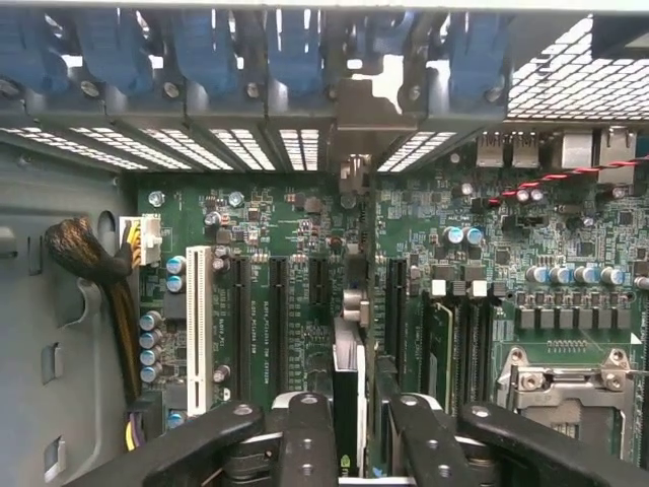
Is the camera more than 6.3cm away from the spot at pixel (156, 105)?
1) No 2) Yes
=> 2)
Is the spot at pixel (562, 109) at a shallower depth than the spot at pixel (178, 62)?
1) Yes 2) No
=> 2)
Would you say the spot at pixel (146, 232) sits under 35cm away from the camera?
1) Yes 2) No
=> 1)
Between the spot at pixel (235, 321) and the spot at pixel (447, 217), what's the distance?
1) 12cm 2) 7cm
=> 1)
